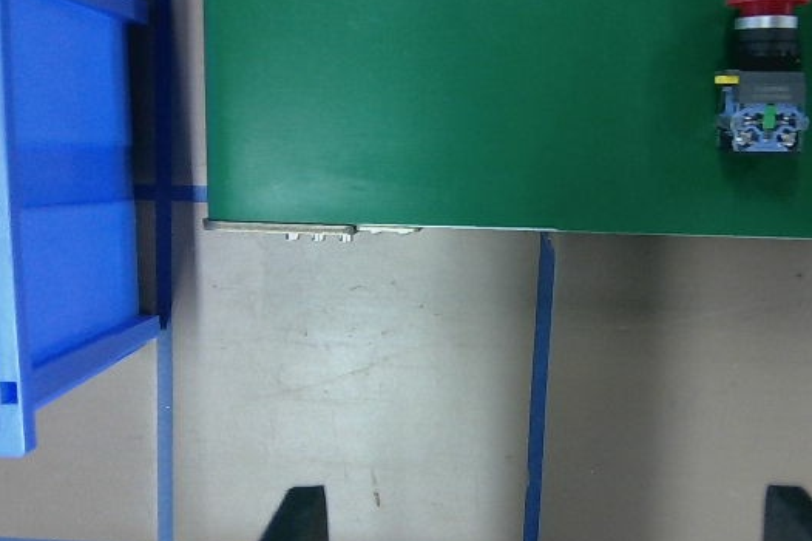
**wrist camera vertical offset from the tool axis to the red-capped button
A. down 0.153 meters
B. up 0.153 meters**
B.

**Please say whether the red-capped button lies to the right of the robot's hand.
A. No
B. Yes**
B.

